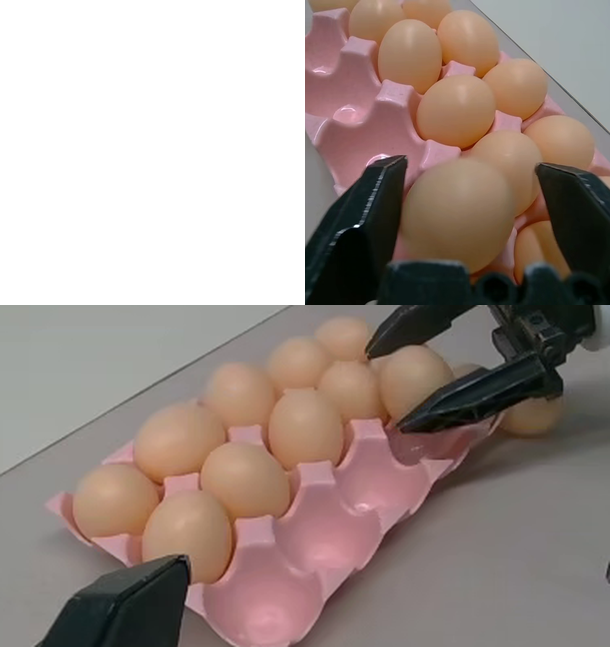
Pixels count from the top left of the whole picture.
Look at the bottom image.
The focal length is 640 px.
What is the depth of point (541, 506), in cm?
33.3
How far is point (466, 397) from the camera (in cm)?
30.6
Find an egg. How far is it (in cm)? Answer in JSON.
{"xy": [416, 378], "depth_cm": 32.6}
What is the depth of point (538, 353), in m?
0.297
